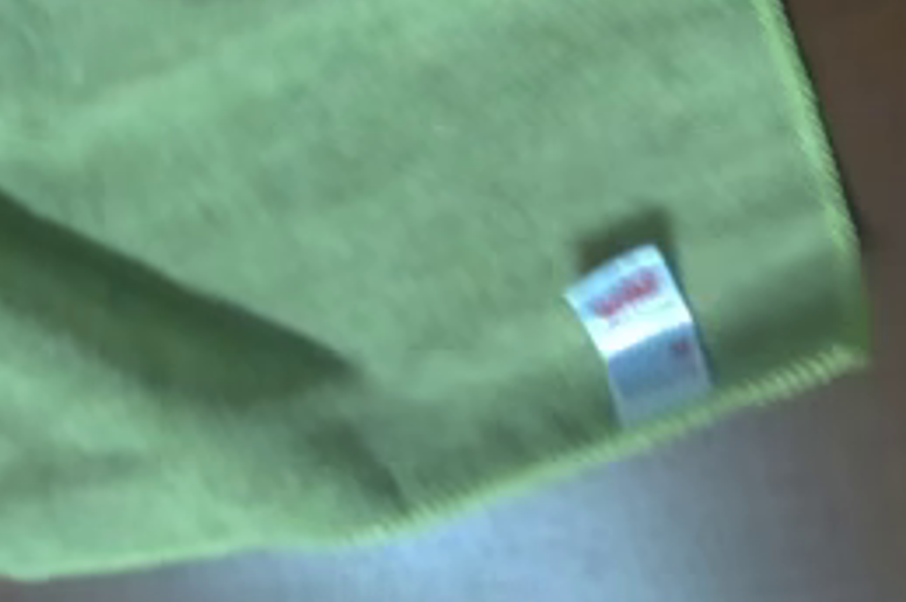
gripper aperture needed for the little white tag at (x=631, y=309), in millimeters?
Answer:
Best guess: 21 millimeters.
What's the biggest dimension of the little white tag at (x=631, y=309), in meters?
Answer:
I'd say 0.035 meters.
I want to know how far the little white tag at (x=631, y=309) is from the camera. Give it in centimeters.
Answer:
That's 24.1 centimeters.
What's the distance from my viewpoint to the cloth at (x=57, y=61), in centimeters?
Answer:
About 23.3 centimeters.
